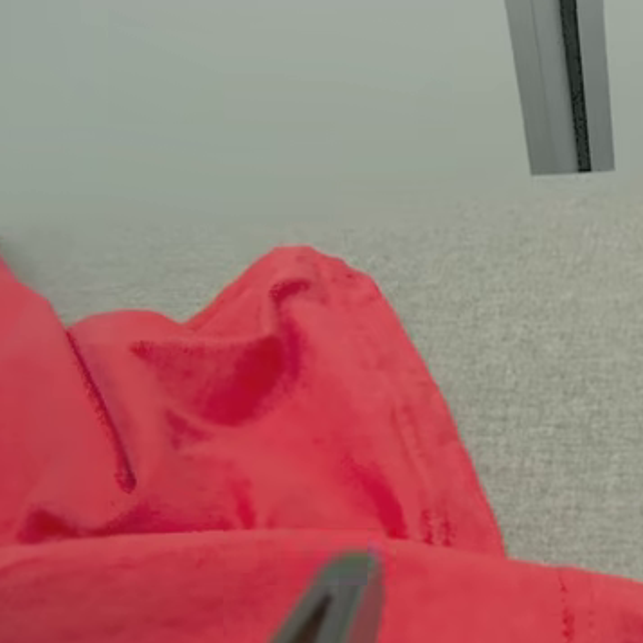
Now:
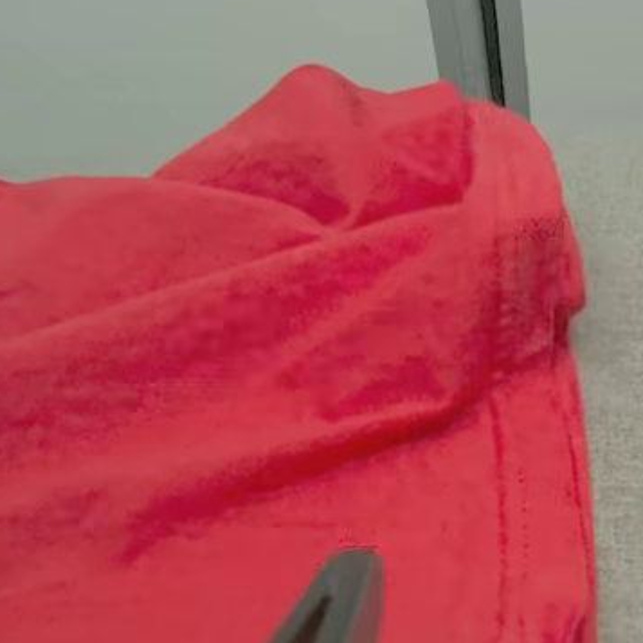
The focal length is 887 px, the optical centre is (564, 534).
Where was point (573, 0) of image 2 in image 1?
out of view
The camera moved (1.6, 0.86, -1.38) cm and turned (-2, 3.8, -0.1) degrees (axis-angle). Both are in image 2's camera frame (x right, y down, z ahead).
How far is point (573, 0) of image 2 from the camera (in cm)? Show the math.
Same point in image 1: out of view, so can't triangulate
Depth by eye ≈ 59.3 cm
